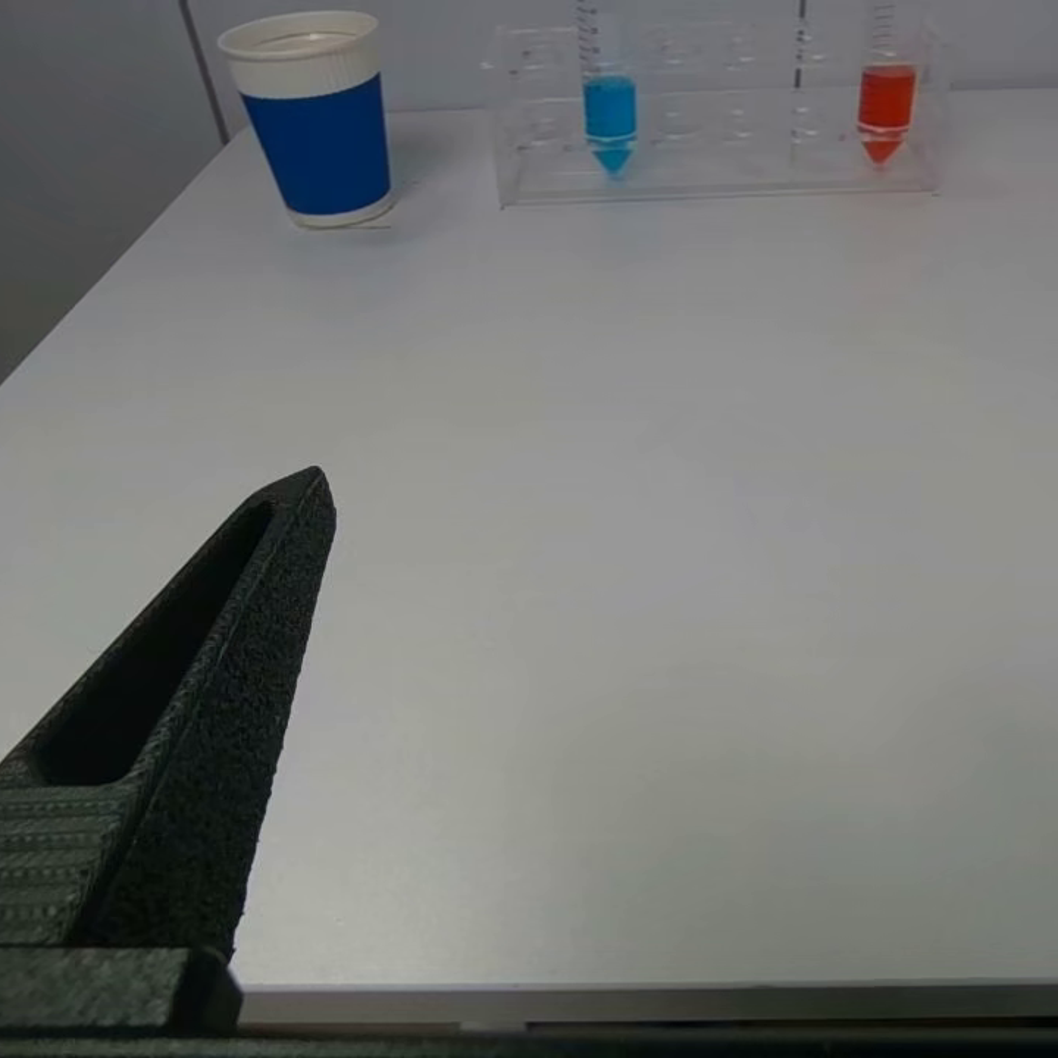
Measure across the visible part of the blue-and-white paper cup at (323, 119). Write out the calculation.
Actual span ≈ 6.5 cm
Opposite edges: (254, 125), (382, 114)
Apparent span = √((382 − 254)² + (125 − 114)²) = 128 px
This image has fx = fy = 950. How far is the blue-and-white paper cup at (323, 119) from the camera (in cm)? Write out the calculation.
Depth = focal length × actual span ÷ apparent span = 950 × 6.5 ÷ 128 = 48.2 cm
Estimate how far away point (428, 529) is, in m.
0.326
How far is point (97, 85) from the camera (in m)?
0.681
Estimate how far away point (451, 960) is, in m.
0.214
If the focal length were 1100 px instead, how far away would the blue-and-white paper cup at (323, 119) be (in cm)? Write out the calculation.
Depth = focal length × actual span ÷ apparent span = 1100 × 6.5 ÷ 128 = 55.9 cm
